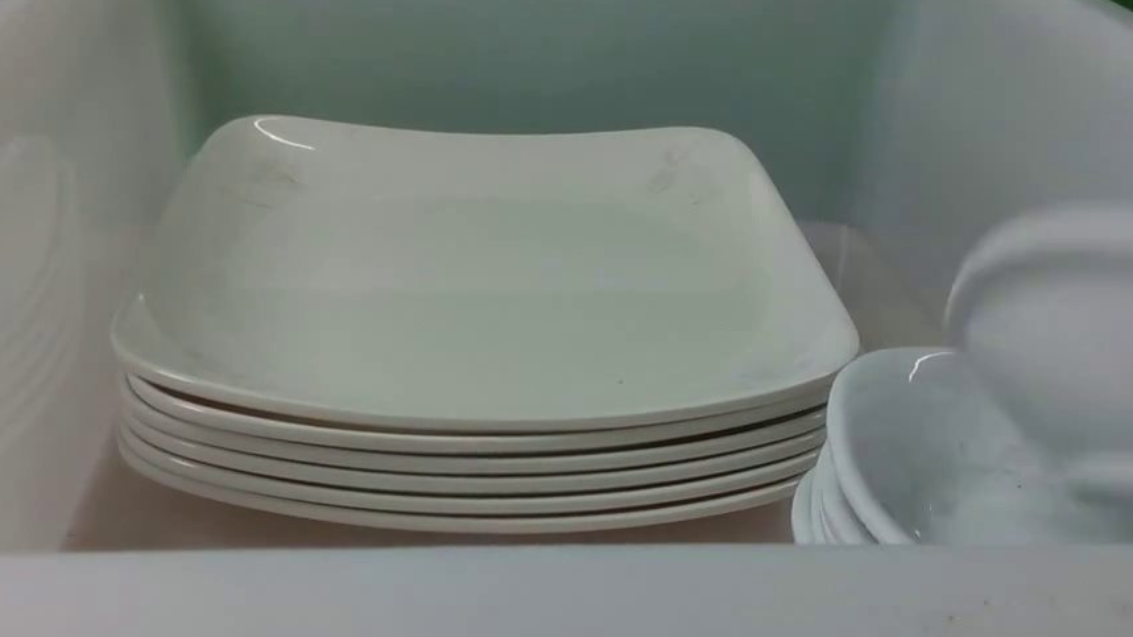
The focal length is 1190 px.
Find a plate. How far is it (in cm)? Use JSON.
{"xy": [412, 280], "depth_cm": 44.6}
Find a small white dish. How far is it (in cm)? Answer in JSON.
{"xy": [272, 429], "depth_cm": 33.9}
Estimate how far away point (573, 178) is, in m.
0.511
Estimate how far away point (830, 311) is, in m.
0.405
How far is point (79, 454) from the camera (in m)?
0.388
